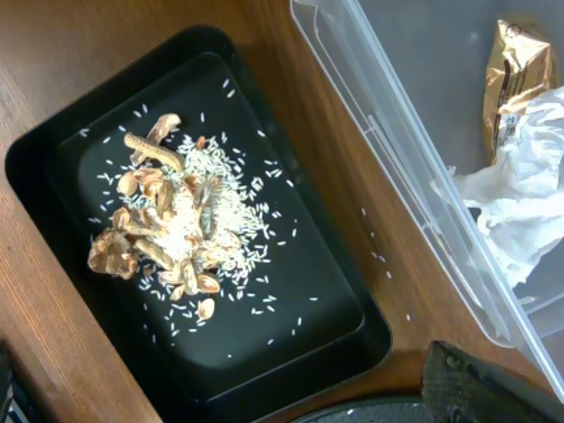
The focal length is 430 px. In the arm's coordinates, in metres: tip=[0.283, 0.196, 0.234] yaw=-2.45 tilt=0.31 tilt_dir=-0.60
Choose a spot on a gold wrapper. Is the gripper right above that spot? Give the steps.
Gold wrapper: pixel (522, 76)
Spot straight below the gripper: (245, 211)
Error right in the picture ≈ 0.178 m
Error up in the picture ≈ 0.097 m
Picture right, in the arm's axes = (cos(yaw), sin(yaw)) = (cos(-2.45), sin(-2.45)) = (-0.770, -0.638)
Picture up, in the arm's axes = (-sin(yaw), cos(yaw)) = (0.638, -0.770)
Move = error right × picture right + error up × picture up = 0.178 × (-0.770, -0.638) + 0.097 × (0.638, -0.770) = (-0.075, -0.188) m
New position = tip + move = (0.283, 0.196) + (-0.075, -0.188) = (0.208, 0.008) m
Length of the move = √((-0.075)² + (-0.188)²) = 0.202 m
Lined up (within 0.02 m)? 0.202 ≥ 0.02, so no
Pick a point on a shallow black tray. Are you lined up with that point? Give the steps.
Shallow black tray: pixel (217, 377)
Spot straight below the gripper: (245, 211)
Error right in the picture ≈ -0.021 m
Error up in the picture ≈ -0.148 m
Picture right, in the arm's axes = (cos(yaw), sin(yaw)) = (cos(-2.45), sin(-2.45)) = (-0.770, -0.638)
Picture up, in the arm's axes = (-sin(yaw), cos(yaw)) = (0.638, -0.770)
Move = error right × picture right + error up × picture up = -0.021 × (-0.770, -0.638) + (-0.148) × (0.638, -0.770) = (-0.078, 0.127) m
New position = tip + move = (0.283, 0.196) + (-0.078, 0.127) = (0.205, 0.323) m
Length of the move = √((-0.078)² + 0.127²) = 0.149 m
Lined up (within 0.02 m)? 0.149 ≥ 0.02, so no
